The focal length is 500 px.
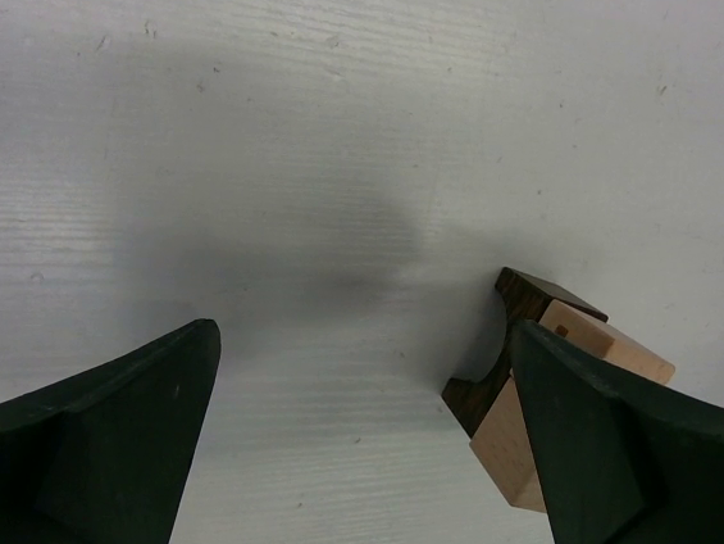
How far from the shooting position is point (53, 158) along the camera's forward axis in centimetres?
13.8

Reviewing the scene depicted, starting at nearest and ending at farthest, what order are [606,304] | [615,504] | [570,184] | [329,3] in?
[615,504], [329,3], [570,184], [606,304]

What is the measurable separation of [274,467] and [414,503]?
6.8 centimetres

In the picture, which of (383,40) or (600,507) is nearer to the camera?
(600,507)

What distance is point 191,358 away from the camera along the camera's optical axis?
0.435 ft

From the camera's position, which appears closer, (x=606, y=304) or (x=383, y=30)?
(x=383, y=30)

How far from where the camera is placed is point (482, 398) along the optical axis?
17.9 centimetres

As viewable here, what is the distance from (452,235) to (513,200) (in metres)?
0.03

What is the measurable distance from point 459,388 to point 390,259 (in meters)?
0.06

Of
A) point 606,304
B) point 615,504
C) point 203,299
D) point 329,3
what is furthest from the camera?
point 606,304

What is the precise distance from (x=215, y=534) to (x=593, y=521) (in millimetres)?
155

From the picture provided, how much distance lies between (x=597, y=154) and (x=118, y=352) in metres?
0.18

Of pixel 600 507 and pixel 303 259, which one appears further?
pixel 303 259

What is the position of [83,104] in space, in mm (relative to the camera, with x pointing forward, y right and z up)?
(135, -74, 44)

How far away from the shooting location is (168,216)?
15.1 cm

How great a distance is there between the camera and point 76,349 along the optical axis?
0.16 m

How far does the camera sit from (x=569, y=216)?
18.9 cm

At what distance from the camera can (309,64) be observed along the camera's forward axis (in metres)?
0.15

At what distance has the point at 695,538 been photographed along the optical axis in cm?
6.3

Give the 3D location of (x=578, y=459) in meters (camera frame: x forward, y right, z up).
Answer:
(0.098, 0.044, -0.038)

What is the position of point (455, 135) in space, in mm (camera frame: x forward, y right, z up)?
(166, 31, 46)

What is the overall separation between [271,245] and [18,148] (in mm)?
71

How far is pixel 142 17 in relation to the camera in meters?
0.13
